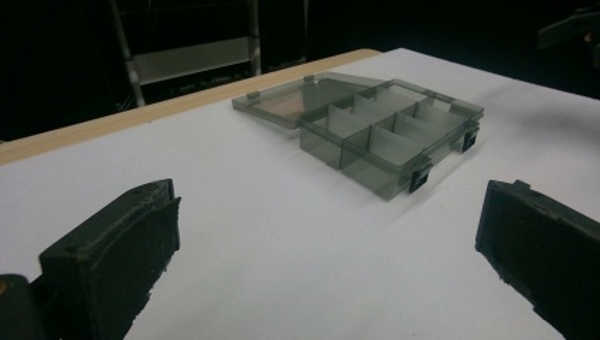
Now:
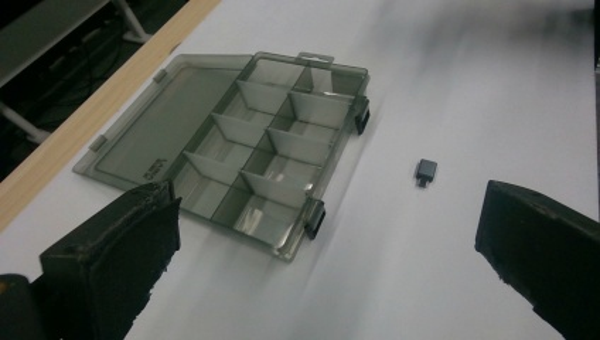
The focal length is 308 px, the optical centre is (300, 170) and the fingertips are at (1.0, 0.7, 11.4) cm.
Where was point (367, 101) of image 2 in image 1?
[477, 128]
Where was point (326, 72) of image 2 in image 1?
[446, 104]
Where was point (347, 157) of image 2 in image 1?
[449, 162]
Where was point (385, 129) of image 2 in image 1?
[485, 157]
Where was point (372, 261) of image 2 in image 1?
[461, 225]
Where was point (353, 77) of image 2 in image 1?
[468, 112]
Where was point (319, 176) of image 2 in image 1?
[435, 144]
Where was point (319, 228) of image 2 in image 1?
[417, 188]
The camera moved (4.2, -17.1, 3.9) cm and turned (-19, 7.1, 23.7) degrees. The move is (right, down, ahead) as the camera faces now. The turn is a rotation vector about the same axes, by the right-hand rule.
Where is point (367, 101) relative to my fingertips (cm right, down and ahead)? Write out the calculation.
In image 1: (477, 128)
Lens distortion: small
Without the rotation = (477, 128) rotated by (19, -7.1, -23.7) degrees = (396, -46)
Disparity in y = -46 - 101 = -147 px
Pixels from centre = -46 - 170 = -216 px
Depth = (focal length * move down - pixels from centre * move ahead) / disparity = (308 * (-17.1) - (-216) * 3.9) / (-147) = (-5266.8 - (-842.4)) / (-147) = -4424.4 / (-147) = 30.1 cm
Right of the camera = (x - centre x) * depth / focal length = (367 - 300) * 30.1 / 308 = 6.5 cm
Down from the camera = (y - centre y) * depth / focal length = (101 - 170) * 30.1 / 308 = -6.7 cm
From the fingertips = (right, down, depth) - fingertips = (6.5, -6.7, 30.1) - (1.0, 0.7, 11.4) = (5.5, -7.4, 18.7) cm
Would the fingertips close on that exact spot? no
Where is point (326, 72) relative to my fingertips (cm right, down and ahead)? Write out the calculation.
In image 1: (446, 104)
Lens distortion: small
Without the rotation = (446, 104) rotated by (19, -7.1, -23.7) degrees = (357, -62)
Disparity in y = -62 - 72 = -134 px
Pixels from centre = -62 - 170 = -232 px
Depth = (focal length * move down - pixels from centre * move ahead) / disparity = (308 * (-17.1) - (-232) * 3.9) / (-134) = (-5266.8 - (-904.8)) / (-134) = -4362 / (-134) = 32.6 cm
Right of the camera = (x - centre x) * depth / focal length = (326 - 300) * 32.6 / 308 = 2.8 cm
Down from the camera = (y - centre y) * depth / focal length = (72 - 170) * 32.6 / 308 = -10.4 cm
From the fingertips = (right, down, depth) - fingertips = (2.8, -10.4, 32.6) - (1.0, 0.7, 11.4) = (1.8, -11.1, 21.2) cm
Would the fingertips close on that exact spot? no
